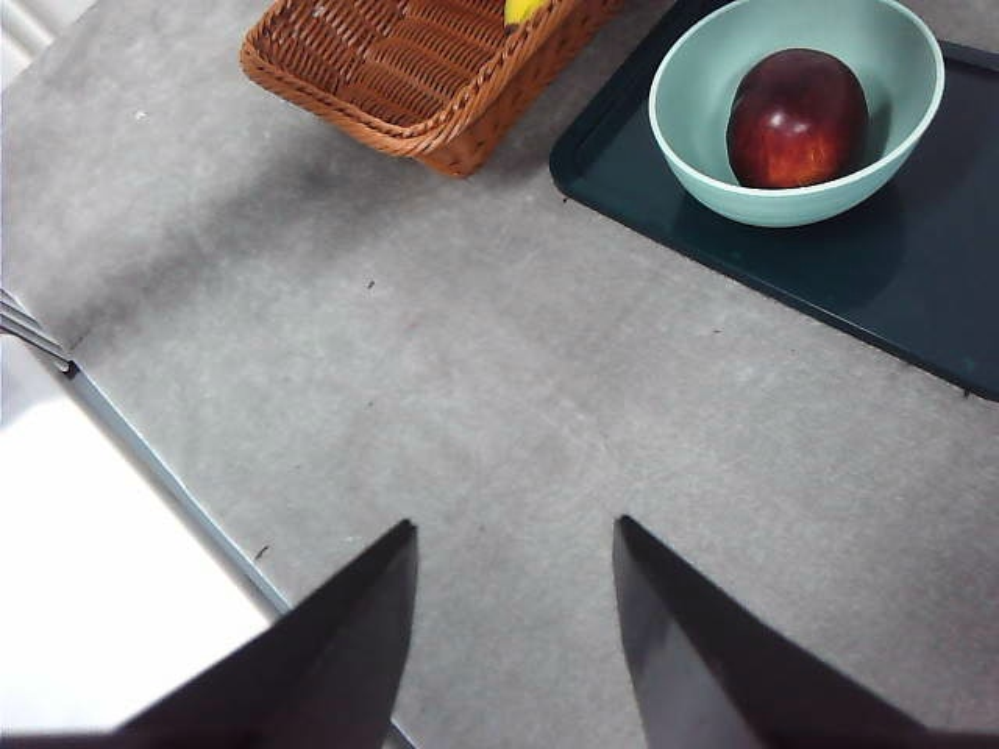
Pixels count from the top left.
Q: in the photo, which way should the gripper shift sideways to get out of the way of the dark tray at <899, 272>?
A: left
Q: Name the horizontal side of the gripper, as seen in the picture, where the basket at <422, 78> is.
A: left
Q: Should the robot shift its gripper right or left to close the space between the gripper and the teal bowl at <879, 38>?
A: right
Q: Does the basket at <422, 78> lie farther from the camera than the teal bowl at <879, 38>, or closer to it?
A: farther
Q: If the basket at <422, 78> stays put, does the dark tray at <899, 272> need a nudge closer to the camera or farther from the camera to meet it?
A: farther
